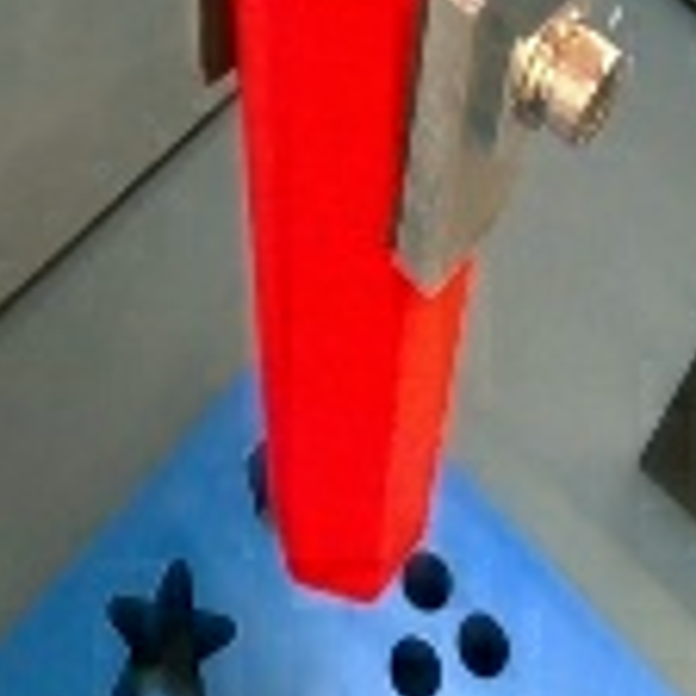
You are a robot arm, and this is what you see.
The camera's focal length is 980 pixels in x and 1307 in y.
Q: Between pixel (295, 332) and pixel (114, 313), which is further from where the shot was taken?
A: pixel (114, 313)
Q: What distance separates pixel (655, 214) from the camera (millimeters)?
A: roughly 530 millimetres
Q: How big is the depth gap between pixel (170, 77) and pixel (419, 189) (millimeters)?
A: roughly 360 millimetres
